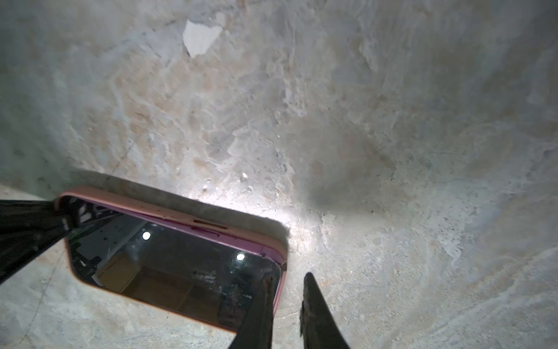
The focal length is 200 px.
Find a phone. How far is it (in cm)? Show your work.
Position in the image: (189, 264)
Edges: (67, 233), (280, 292)
Size in pixels = sqrt((280 - 67)^2 + (292 - 233)^2) = 221 px
Real size ≈ 14.3 cm
Distance = focal length * real size / size in pixels = 200 * 14.3 / 221 = 12.9 cm
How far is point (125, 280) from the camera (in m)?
0.14
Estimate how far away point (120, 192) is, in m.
0.13
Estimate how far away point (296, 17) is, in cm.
9.3
